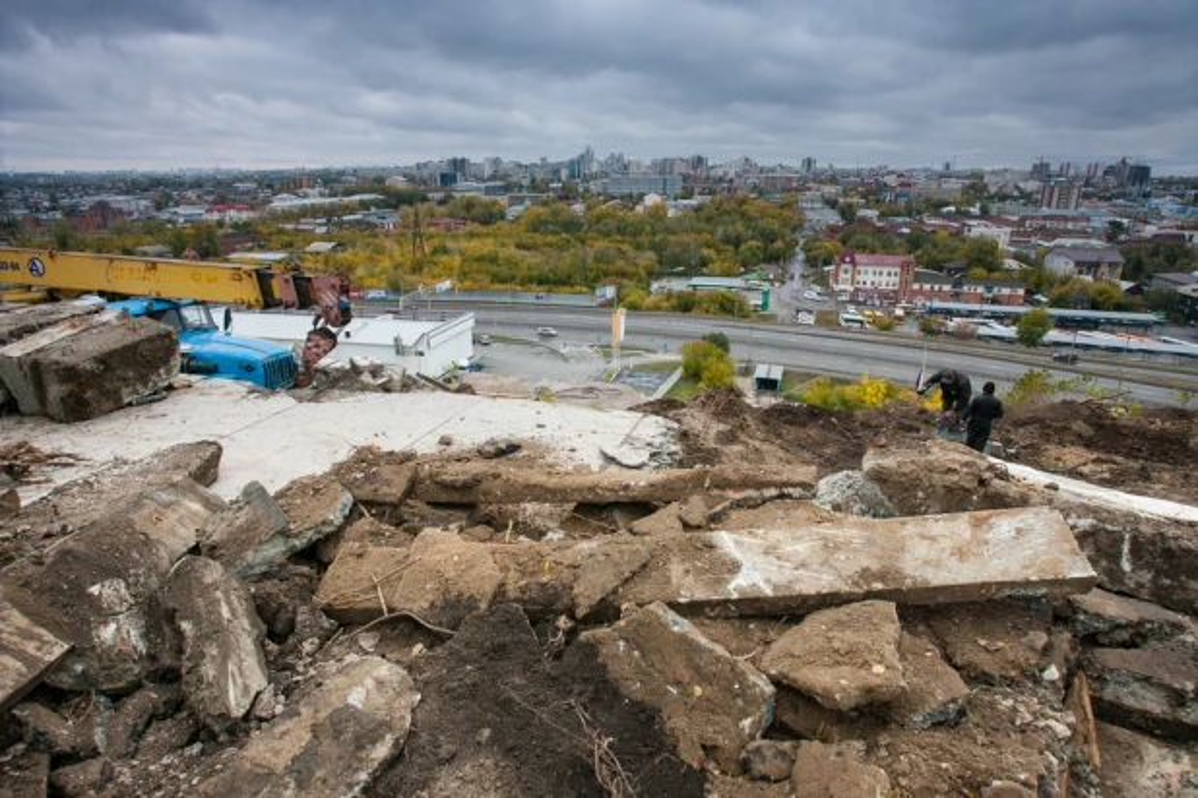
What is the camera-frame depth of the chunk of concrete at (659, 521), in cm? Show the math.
Opposite edges: (629, 528), (680, 519)
Physical size parallel to the image plane ~ 33.5 cm
Size in pixels = sqrt((680 - 629)**2 + (528 - 519)**2) = 52 px
Focal length ~ 640 px
Distance = focal length * physical size / size in pixels = 640 * 33.5 / 52 = 412.3 cm
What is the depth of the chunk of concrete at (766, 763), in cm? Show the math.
Opposite edges: (741, 760), (794, 760)
Physical size parallel to the image plane ~ 20.5 cm
Size in pixels = 794 - 741 = 53 px
Distance = focal length * physical size / size in pixels = 640 * 20.5 / 53 = 247.5 cm
